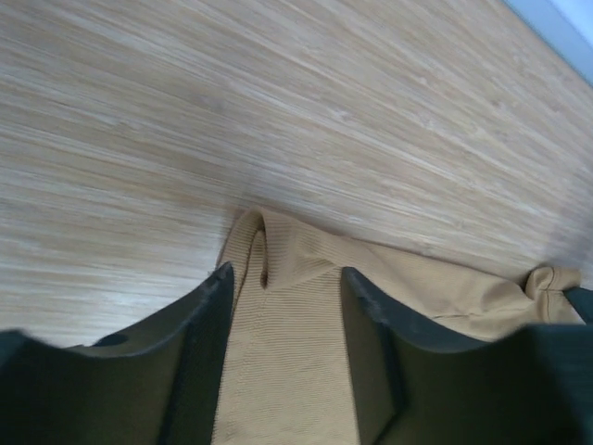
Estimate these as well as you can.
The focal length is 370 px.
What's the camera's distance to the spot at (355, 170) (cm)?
Roughly 20.3 centimetres
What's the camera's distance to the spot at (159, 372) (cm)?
Roughly 6.2 centimetres
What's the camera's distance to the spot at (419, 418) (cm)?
Roughly 6.4 centimetres
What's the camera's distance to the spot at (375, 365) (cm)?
Roughly 8.7 centimetres
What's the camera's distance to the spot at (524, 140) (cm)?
Roughly 26.8 centimetres
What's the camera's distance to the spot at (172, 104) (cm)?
Roughly 15.1 centimetres
